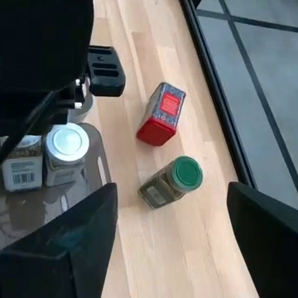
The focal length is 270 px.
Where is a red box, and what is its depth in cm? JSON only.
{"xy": [161, 112], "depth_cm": 40.8}
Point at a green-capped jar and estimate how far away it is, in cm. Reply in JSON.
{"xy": [168, 184], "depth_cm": 34.3}
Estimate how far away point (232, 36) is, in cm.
209.8
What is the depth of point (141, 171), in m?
0.43
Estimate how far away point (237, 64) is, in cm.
198.5
